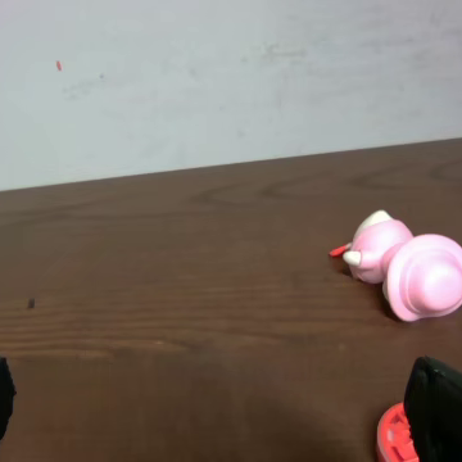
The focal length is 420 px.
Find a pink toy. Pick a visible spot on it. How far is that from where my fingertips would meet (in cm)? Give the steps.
Where the fingertips would meet: pixel (197, 379), depth ≈ 9.5 cm
Pink toy: pixel (422, 268), depth ≈ 29.3 cm
Ahead = object depth - fingertip depth = 29.3 - 9.5 = 19.8 cm
Right of the fingertips ≈ 15.7 cm
Down from the fingertips ≈ -0.8 cm
Straight-line distance = √(ahead² + right² + down²) = √(19.8² + 15.7² + (-0.8)²) = 25.3 cm
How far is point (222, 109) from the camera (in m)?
0.571
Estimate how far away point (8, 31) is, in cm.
52.7
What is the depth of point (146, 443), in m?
0.264
